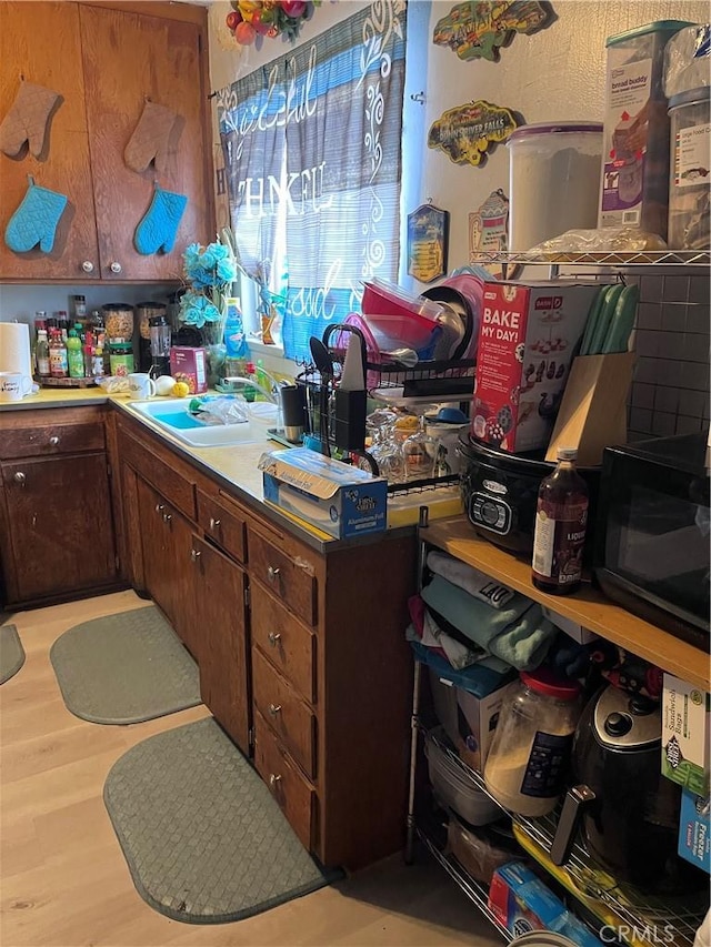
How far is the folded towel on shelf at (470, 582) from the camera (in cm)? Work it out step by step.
Edges: (427, 556), (508, 602)
Physical size ≈ 18.7 cm
Size in the image = √((508 − 427)² + (602 − 556)²) = 93 px
Focal length ≈ 730 px
Distance from the camera = focal length × physical size / size in the image = 730 × 18.7 / 93 = 146.8 cm
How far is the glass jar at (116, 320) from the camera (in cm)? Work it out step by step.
Edges: (120, 303), (120, 340)
Physical size ≈ 16.5 cm
Size in the image = 340 − 303 = 37 px
Distance from the camera = focal length × physical size / size in the image = 730 × 16.5 / 37 = 325.5 cm
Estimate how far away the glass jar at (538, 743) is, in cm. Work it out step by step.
Edges: (546, 671), (513, 814)
Physical size ≈ 28.1 cm
Size in the image = √((546 − 513)² + (814 − 671)²) = 147 px
Distance from the camera = focal length × physical size / size in the image = 730 × 28.1 / 147 = 139.5 cm
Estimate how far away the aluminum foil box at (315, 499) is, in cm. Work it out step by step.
Edges: (258, 465), (387, 521)
Physical size ≈ 28.7 cm
Size in the image = √((387 − 258)² + (521 − 465)²) = 141 px
Distance from the camera = focal length × physical size / size in the image = 730 × 28.7 / 141 = 148.6 cm
